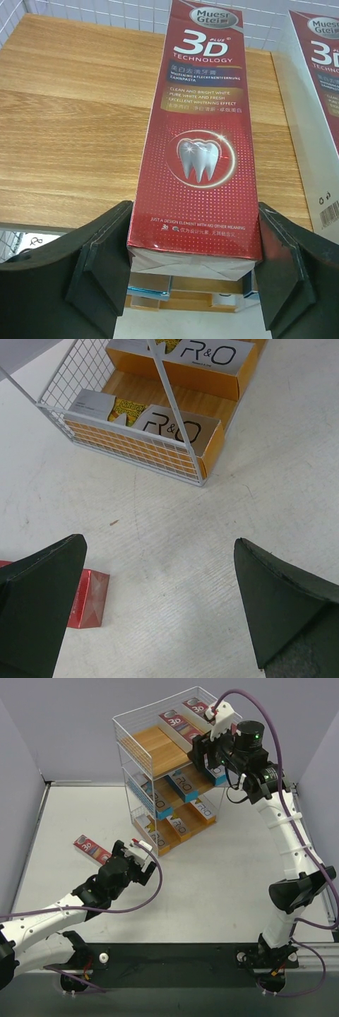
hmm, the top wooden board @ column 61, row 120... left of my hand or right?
left
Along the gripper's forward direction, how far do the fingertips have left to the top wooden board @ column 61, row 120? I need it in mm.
63
